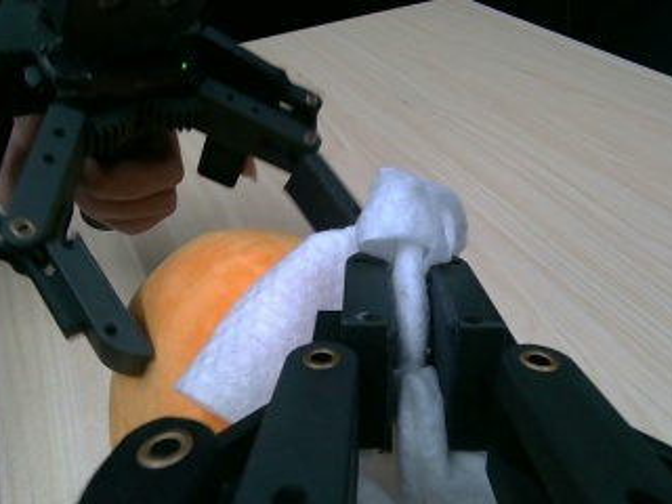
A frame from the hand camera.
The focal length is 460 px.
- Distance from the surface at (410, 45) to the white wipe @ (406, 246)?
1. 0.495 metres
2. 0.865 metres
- 1
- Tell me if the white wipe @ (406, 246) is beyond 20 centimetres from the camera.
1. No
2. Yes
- 1
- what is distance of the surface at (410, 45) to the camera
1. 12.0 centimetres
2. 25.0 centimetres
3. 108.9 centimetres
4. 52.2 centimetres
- 4
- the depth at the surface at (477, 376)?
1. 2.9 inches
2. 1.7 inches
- 1
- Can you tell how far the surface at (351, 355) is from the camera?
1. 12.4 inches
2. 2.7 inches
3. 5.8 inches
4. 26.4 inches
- 2
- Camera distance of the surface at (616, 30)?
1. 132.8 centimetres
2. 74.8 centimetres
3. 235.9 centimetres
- 1
